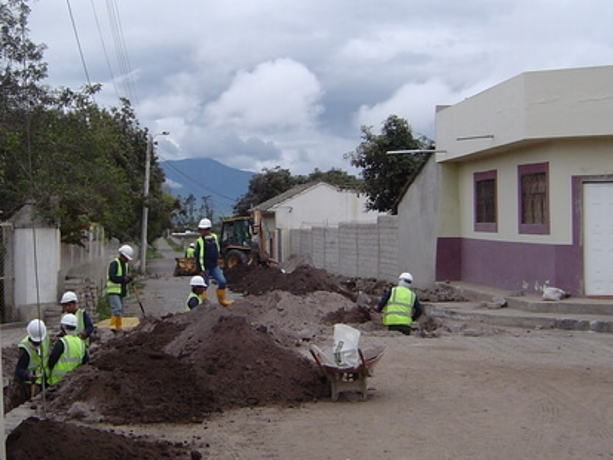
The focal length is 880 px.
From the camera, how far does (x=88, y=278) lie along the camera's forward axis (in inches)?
938

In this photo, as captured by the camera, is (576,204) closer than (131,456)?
No

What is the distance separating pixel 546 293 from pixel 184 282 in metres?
20.9

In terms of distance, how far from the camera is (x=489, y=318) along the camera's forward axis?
17550 millimetres

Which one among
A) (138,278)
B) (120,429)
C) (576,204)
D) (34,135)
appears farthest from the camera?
(138,278)

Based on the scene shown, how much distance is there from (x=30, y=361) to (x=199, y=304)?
5126 millimetres

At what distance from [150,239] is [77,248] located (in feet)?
119

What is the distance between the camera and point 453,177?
23870 millimetres

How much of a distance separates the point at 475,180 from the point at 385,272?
6625mm

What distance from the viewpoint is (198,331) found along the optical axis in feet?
39.8

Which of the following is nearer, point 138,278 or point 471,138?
point 471,138

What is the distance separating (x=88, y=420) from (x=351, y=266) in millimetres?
24355

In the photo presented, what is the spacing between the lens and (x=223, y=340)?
1090 cm

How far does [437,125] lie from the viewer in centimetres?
2386

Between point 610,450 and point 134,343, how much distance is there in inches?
307

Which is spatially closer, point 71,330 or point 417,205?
point 71,330

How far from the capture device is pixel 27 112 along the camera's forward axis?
2098cm

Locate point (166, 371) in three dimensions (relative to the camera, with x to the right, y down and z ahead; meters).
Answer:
(-1.57, 1.59, 9.82)

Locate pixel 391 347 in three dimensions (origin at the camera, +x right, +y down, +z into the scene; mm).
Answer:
(1285, 1800, 13557)

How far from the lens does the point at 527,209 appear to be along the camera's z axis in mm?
19672

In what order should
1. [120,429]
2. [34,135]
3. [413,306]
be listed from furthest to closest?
[34,135], [413,306], [120,429]

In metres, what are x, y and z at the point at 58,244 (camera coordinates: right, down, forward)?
(-5.60, 0.32, 19.59)

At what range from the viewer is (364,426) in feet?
27.4
